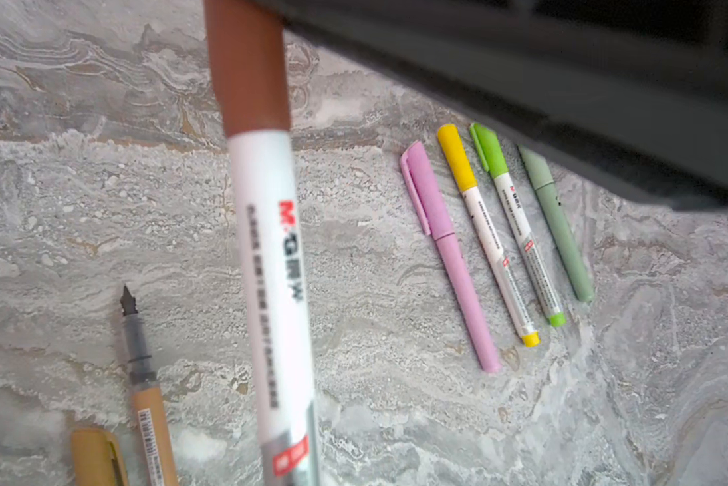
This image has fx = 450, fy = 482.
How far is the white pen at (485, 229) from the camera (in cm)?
27.0
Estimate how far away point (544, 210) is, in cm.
31.9
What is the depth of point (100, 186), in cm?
21.0
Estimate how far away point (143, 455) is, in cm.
19.1
